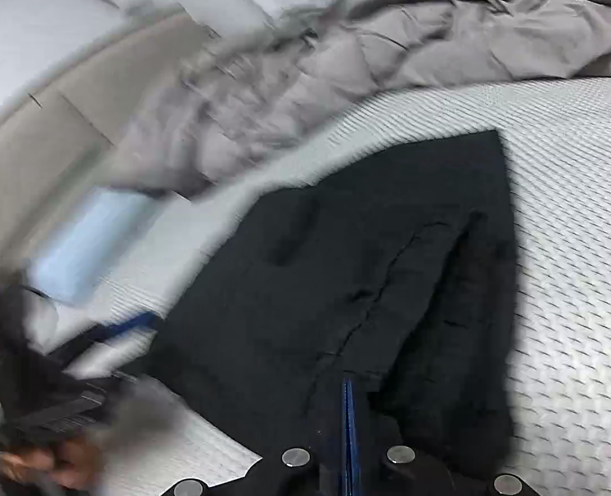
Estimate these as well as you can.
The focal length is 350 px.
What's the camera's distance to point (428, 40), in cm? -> 47.7 cm
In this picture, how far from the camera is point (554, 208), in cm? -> 20.0 cm
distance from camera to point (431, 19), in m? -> 0.465 m
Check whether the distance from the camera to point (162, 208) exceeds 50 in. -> no
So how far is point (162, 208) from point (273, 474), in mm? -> 876 mm
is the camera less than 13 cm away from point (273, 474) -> yes
